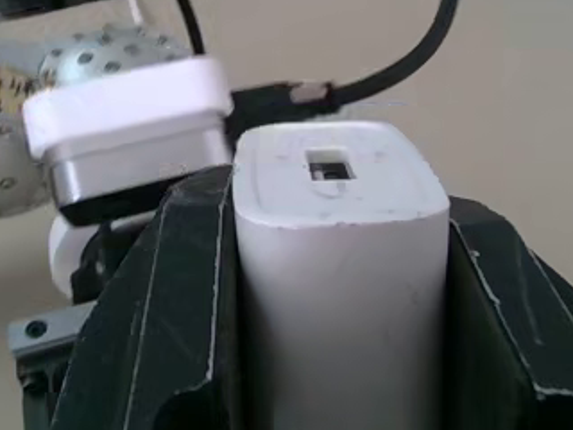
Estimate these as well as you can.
range to the spot at [171, 137] - 16.4 centimetres
depth to the white charger near [337, 296] - 7.1 centimetres
range to the spot at [101, 266] - 19.4 centimetres
depth of the spot at [523, 283] - 7.0 centimetres
the spot at [59, 423] camera distance - 6.0 centimetres
lens-to-spot at [97, 183] distance - 16.5 centimetres
